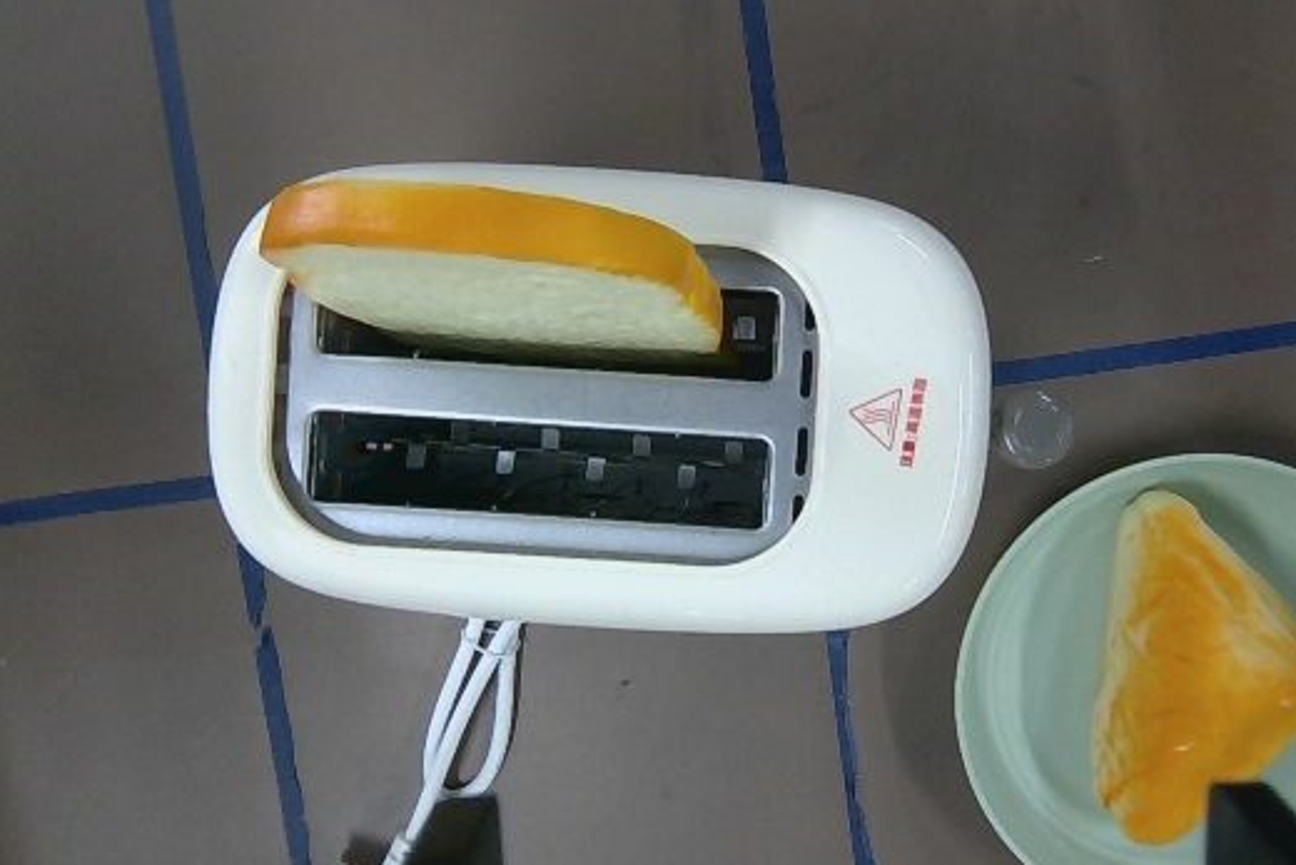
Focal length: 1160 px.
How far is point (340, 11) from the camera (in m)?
0.476
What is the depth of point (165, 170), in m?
0.483
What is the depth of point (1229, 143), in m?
0.475
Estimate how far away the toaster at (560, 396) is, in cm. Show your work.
Real size ~ 21.8 cm
Edges: (209, 374), (988, 423)
Apparent size = sqrt((988 - 209)**2 + (423 - 374)**2) = 781 px
Depth = focal length * real size / apparent size = 1160 * 21.8 / 781 = 32.4 cm
